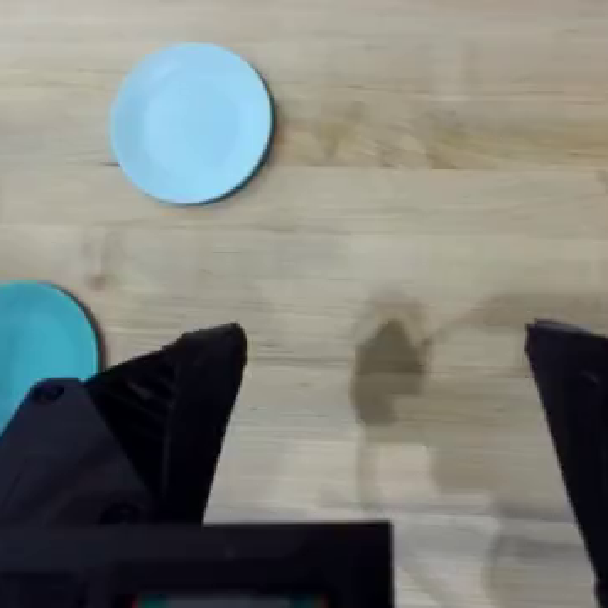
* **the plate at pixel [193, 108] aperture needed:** 114 mm
